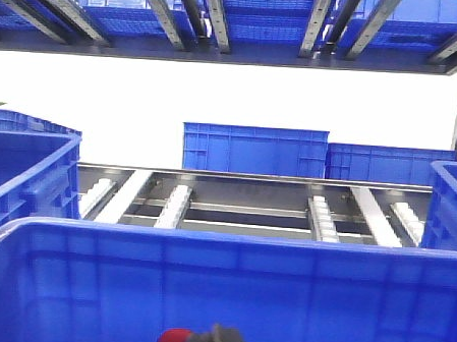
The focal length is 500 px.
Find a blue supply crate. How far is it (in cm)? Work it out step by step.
Position in the image: (214, 147)
Edge pixels: (184, 145), (325, 155)
Size in the image = √((325 - 184)² + (155 - 145)²) = 141 px
True size ≈ 36.1 cm
Depth = focal length × true size / size in the image = 500 × 36.1 / 141 = 128.0 cm
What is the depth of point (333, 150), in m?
1.469
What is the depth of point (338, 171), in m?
1.481
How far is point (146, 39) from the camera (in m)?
1.634
